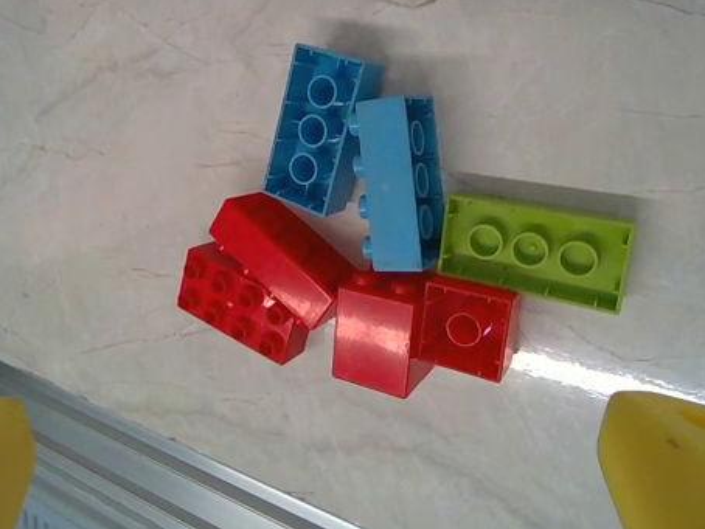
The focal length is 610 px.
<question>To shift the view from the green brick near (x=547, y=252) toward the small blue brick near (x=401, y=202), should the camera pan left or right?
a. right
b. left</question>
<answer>b. left</answer>
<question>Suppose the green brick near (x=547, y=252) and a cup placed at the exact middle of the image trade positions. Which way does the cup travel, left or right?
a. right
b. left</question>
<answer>a. right</answer>
